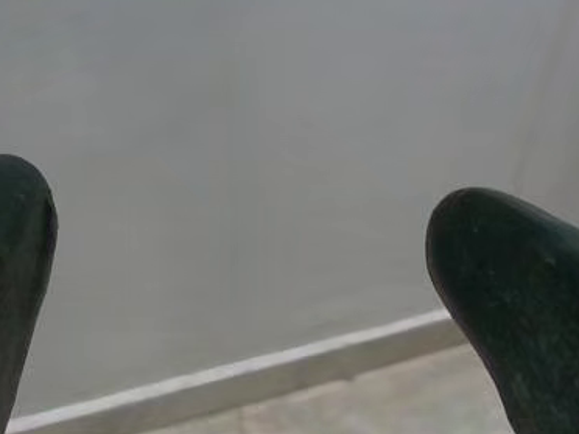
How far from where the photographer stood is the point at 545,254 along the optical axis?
83 millimetres

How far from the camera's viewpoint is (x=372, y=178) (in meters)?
0.801

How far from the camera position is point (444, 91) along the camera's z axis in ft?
2.548

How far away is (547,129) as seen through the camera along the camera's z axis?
854 mm

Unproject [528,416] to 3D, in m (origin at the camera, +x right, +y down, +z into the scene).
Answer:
(0.030, 0.025, 0.085)

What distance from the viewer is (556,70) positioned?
2.668ft

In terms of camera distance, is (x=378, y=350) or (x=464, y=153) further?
(x=378, y=350)

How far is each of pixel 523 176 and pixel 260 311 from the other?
39.2 centimetres

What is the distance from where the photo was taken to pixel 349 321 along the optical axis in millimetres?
933

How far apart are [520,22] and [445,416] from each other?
0.563 meters

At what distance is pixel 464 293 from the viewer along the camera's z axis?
101 millimetres

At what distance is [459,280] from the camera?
0.333 feet

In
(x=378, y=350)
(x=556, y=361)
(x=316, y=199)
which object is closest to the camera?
(x=556, y=361)

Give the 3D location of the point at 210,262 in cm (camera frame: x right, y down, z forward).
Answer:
(-9.8, 5.5, 77.9)

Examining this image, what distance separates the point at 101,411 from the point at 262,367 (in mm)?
230

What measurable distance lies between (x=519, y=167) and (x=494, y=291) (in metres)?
0.829

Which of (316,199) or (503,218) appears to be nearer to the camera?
(503,218)

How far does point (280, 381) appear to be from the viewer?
949mm

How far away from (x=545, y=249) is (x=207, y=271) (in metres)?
0.717

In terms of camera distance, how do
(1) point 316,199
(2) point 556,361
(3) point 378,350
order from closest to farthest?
(2) point 556,361
(1) point 316,199
(3) point 378,350

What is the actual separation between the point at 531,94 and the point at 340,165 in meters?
0.257

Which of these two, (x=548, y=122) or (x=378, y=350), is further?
(x=378, y=350)

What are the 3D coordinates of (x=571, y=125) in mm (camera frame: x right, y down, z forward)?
(361, -120, 863)
